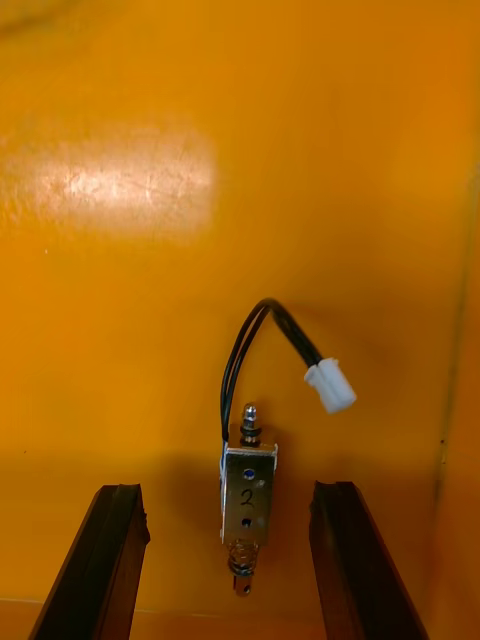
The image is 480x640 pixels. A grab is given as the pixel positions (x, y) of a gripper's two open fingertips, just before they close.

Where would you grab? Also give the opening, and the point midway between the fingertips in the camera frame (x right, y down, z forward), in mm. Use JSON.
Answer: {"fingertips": [[185, 494], [307, 499]], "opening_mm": 37, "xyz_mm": [5, 57, 118]}

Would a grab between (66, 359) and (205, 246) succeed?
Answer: No

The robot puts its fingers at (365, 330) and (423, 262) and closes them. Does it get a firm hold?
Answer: No

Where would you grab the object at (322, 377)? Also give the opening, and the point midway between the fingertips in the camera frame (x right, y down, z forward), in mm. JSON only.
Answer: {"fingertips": [[256, 376], [346, 296]], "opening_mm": 29, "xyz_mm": [17, 7, 96]}

